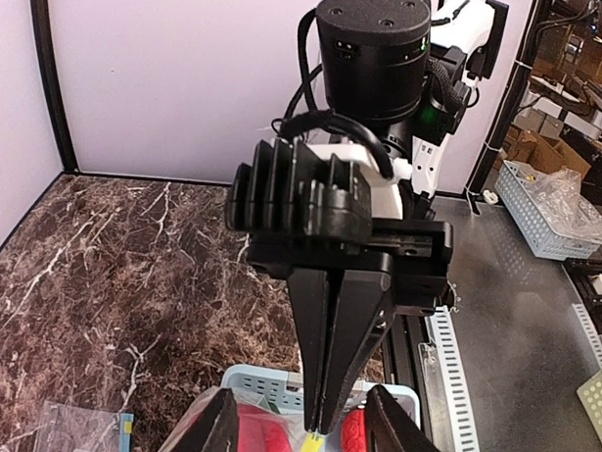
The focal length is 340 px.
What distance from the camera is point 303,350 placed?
14.4 cm

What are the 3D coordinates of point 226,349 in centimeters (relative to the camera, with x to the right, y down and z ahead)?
(-9.9, 16.5, 42.2)

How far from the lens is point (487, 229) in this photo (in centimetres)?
68.4

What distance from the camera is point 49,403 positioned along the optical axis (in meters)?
0.305

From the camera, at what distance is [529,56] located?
509mm

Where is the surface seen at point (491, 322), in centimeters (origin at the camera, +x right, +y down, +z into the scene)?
(32.7, 16.4, 49.6)

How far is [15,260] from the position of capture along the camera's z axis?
0.460 m

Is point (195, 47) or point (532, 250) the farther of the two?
point (532, 250)

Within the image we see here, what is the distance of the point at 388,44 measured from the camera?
129 mm

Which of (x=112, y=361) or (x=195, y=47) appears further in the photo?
(x=195, y=47)

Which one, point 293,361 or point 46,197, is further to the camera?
point 46,197

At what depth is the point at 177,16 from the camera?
1.699 ft

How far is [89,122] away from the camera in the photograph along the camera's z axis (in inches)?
25.98

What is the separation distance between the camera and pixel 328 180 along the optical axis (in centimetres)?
8.4

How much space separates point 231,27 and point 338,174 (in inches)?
23.23

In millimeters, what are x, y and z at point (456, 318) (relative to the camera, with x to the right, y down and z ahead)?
(255, 151, 497)

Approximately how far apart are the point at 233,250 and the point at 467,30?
1.533 feet

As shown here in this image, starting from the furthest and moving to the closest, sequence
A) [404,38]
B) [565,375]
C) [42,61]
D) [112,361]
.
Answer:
[42,61] → [565,375] → [112,361] → [404,38]

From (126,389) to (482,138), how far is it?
813 mm

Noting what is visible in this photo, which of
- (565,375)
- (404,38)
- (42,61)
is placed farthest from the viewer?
(42,61)

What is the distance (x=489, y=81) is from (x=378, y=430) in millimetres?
719

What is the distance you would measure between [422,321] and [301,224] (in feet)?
1.566

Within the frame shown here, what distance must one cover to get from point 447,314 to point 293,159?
0.512 m
